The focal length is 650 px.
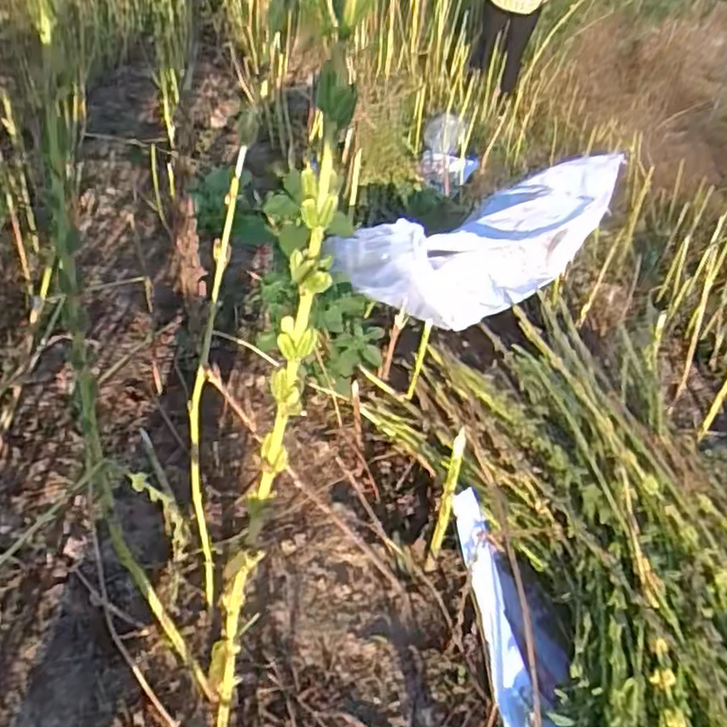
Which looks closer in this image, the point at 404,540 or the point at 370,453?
the point at 404,540

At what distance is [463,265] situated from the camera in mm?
1717

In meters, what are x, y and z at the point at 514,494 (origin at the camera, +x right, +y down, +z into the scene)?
(0.313, 0.271, 1.351)

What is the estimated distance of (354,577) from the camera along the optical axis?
132.3cm

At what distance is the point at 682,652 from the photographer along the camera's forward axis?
1.010m

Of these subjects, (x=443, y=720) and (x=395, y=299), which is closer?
(x=443, y=720)

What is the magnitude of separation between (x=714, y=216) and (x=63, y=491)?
2.235 m

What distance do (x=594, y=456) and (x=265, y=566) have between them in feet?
2.250

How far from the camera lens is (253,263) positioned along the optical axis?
2175mm

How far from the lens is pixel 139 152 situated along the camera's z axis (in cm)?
268.2

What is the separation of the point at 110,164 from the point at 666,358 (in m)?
2.089

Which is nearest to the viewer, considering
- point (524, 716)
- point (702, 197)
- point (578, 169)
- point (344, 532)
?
point (524, 716)

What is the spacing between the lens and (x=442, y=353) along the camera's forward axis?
150.3cm

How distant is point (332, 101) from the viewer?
39.9cm

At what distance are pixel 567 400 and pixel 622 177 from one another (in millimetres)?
1588

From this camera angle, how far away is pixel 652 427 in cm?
129.6

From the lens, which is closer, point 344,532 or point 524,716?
point 524,716

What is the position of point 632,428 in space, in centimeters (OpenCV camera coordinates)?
(53.5, 13.0, 129.7)

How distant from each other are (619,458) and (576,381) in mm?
209

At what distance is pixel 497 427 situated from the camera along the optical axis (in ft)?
4.640

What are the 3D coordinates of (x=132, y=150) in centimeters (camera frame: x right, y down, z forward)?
(-94.7, -87.6, 267.6)

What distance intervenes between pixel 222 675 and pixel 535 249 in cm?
133.6

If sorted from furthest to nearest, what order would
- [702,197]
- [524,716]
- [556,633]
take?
[702,197] > [556,633] > [524,716]
